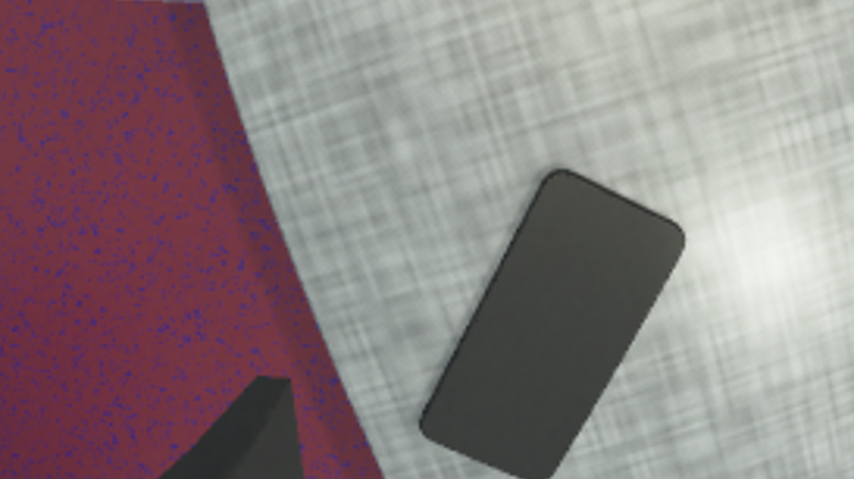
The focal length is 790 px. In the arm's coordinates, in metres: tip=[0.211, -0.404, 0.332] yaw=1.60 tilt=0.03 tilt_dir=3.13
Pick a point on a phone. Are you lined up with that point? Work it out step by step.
Phone: at (552, 327)
Spot straight below the gripper: (539, 147)
Error right in the picture ~ 0.006 m
Error up in the picture ~ -0.088 m
Picture right, in the arm's axes = (cos(yaw), sin(yaw)) = (cos(1.60), sin(1.60)) = (-0.029, 1.000)
Picture up, in the arm's axes = (-sin(yaw), cos(yaw)) = (-1.000, -0.029)
Move = error right * picture right + error up * picture up = 0.006 * (-0.029, 1.000) + (-0.088) * (-1.000, -0.029) = (0.088, 0.009) m
New position = tip + move = (0.211, -0.404) + (0.088, 0.009) = (0.299, -0.395) m
Length of the move = sqrt(0.088**2 + 0.009**2) = 0.088 m
Lined up (within 0.02 m)? 0.088 >= 0.02, so no
